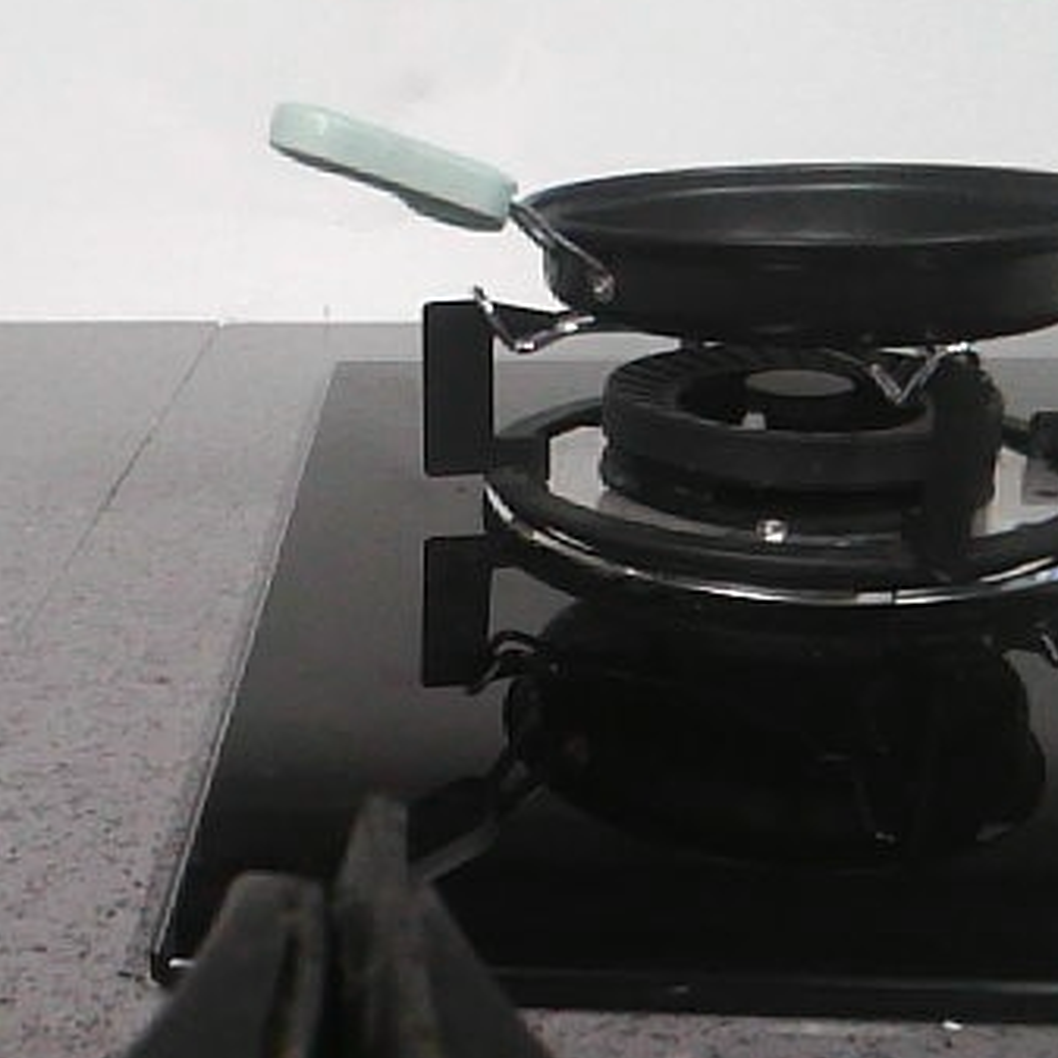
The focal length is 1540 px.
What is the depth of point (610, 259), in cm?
39.2
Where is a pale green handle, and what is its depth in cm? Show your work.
Pixel: (387, 164)
Edges: (272, 124), (508, 209)
Span in pixels = √((508 − 272)² + (209 − 124)²) = 251 px
Real span ≈ 6.2 cm
Distance = focal length × real span ÷ span in pixels = 1540 × 6.2 ÷ 251 = 38.0 cm
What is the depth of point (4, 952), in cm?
26.3
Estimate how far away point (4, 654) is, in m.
0.381
